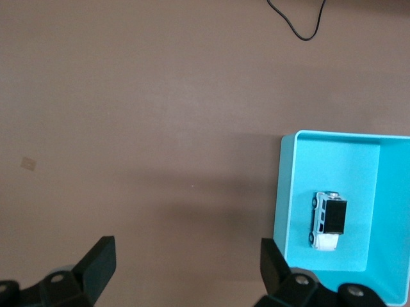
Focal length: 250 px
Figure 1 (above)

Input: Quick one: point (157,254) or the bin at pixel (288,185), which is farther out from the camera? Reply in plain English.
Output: Looking at the bin at pixel (288,185) and point (157,254), the one further back is point (157,254).
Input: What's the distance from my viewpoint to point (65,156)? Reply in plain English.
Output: The z-distance from the camera to point (65,156) is 0.528 meters.
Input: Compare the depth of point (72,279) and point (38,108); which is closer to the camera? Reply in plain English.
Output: Depth-wise, of point (72,279) and point (38,108), the nearer is point (72,279).
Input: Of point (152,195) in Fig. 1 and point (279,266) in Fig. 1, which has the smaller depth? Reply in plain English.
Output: Comparing point (152,195) in Fig. 1 and point (279,266) in Fig. 1, the smaller distance from the camera belongs to point (279,266) in Fig. 1.
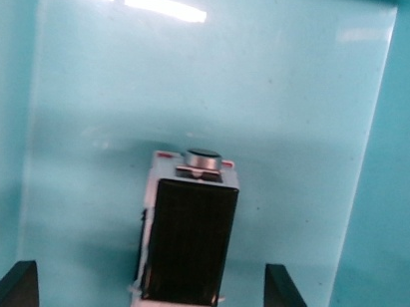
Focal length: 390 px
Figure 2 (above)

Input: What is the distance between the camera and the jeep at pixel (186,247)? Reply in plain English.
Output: The jeep at pixel (186,247) is at a depth of 0.207 meters.
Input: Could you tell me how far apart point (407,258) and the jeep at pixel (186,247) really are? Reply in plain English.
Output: The distance separating point (407,258) and the jeep at pixel (186,247) is roughly 0.127 meters.
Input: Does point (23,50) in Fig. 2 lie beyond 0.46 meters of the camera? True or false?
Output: false
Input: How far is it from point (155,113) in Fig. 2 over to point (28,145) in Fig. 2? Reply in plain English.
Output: In the real scene, point (155,113) in Fig. 2 and point (28,145) in Fig. 2 are separated by 0.082 meters, point to point.
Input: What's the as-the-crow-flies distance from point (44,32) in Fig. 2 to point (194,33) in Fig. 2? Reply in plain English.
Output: Measured point to point, point (44,32) in Fig. 2 and point (194,33) in Fig. 2 are 0.091 meters apart.
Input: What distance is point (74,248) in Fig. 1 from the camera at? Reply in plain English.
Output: From the lens, point (74,248) in Fig. 1 is about 0.543 meters away.
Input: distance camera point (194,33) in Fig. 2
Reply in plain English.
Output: The depth at point (194,33) in Fig. 2 is 0.235 meters.
